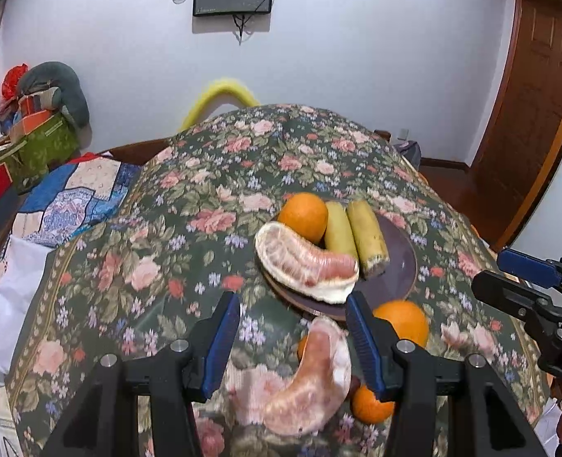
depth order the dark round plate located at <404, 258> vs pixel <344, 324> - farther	The dark round plate located at <404, 258>.
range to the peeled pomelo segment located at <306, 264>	0.249m.
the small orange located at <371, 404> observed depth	0.148m.
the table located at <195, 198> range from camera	0.358m.
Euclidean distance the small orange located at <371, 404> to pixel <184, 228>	0.294m.
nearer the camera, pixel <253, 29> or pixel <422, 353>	Pixel <422, 353>.
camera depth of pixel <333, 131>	0.607m.
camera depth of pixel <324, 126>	0.618m.
